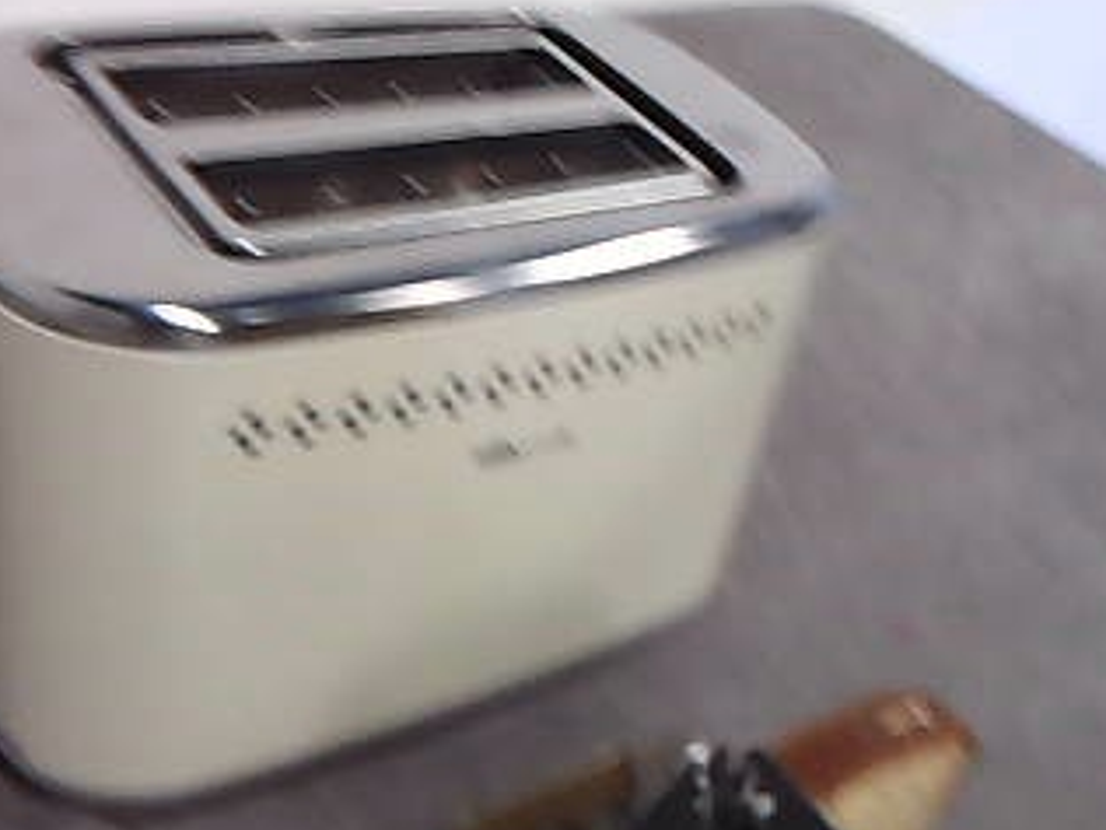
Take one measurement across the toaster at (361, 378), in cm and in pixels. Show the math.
Physical span ≈ 21.4 cm
Opposite edges: (344, 19), (379, 729)
Span in pixels = √((379 - 344)² + (729 - 19)²) = 711 px
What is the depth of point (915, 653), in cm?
59.2
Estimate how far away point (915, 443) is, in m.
0.703
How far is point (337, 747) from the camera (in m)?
0.469
